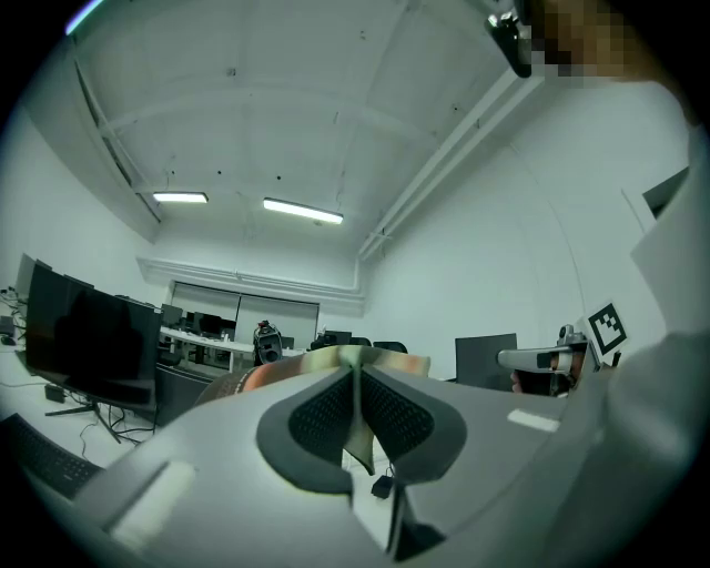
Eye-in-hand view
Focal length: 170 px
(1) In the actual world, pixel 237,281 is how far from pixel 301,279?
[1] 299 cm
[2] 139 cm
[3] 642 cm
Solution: [2]
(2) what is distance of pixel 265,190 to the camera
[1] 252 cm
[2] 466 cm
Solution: [1]
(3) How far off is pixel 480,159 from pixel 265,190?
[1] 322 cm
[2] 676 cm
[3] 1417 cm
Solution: [1]
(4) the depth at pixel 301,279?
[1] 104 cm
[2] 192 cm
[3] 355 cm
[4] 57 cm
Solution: [3]
